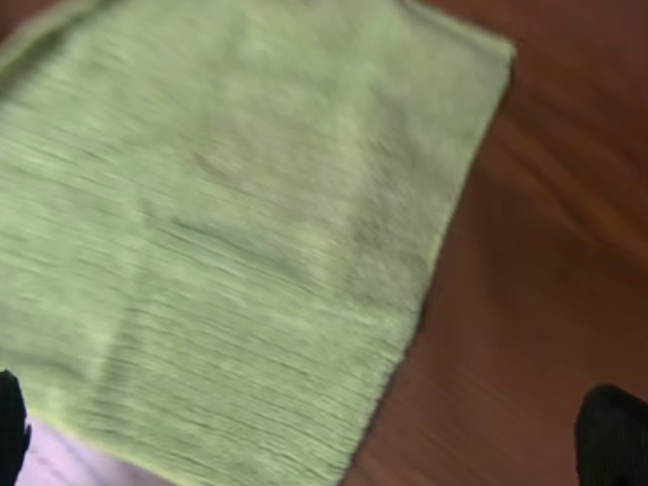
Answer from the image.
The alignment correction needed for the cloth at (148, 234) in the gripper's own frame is 0.08 m to the left and 0.07 m down.
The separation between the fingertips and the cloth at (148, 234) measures 0.24 m.
